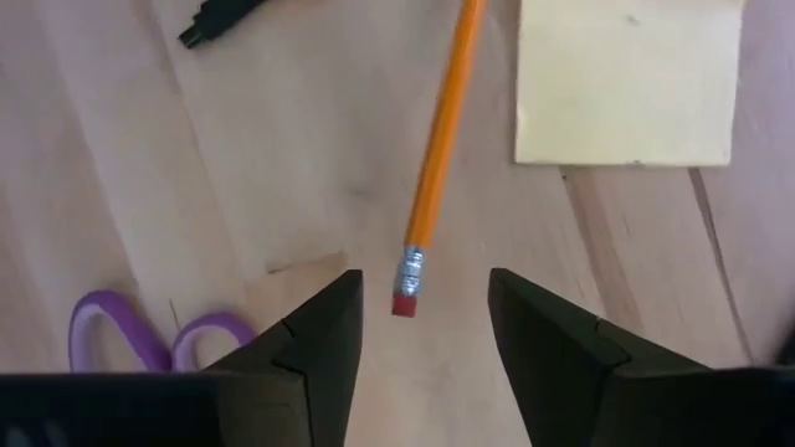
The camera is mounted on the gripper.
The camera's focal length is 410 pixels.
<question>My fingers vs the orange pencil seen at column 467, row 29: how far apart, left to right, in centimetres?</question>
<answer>1.5 centimetres to the right or so.</answer>
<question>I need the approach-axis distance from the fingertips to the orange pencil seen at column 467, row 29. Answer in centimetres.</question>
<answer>It's 6.6 centimetres.</answer>
